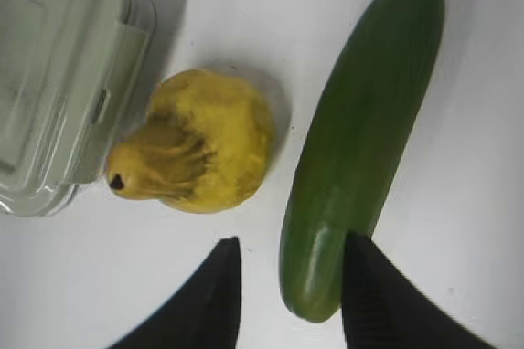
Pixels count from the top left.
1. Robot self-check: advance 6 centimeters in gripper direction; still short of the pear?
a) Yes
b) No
a
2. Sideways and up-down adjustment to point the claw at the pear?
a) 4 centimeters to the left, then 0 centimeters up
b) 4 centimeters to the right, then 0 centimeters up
a
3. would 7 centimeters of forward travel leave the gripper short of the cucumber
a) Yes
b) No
a
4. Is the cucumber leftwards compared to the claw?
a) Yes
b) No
b
